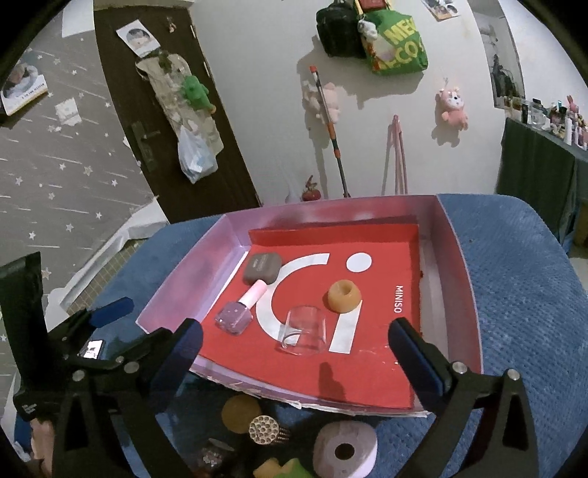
Tell me the distance from the viewpoint to the yellow disc at x=240, y=413.
=> I'd estimate 15.8 centimetres.
Which is the more faraway one, the pink tray at x=459, y=275 or the honeycomb-ended cylinder at x=262, y=430?
=> I'd go with the pink tray.
Can you measure the yellow disc at x=240, y=413 to the pale pink roll at x=346, y=446?
=> I get 9.5 centimetres.
Tell me the distance between the camera and the pink nail polish bottle at x=239, y=310.
=> I'd estimate 24.8 centimetres.
Is the pale pink roll at x=346, y=446 farther from the camera than the brown case at x=261, y=268, or is it the other way around?
=> Looks like the brown case.
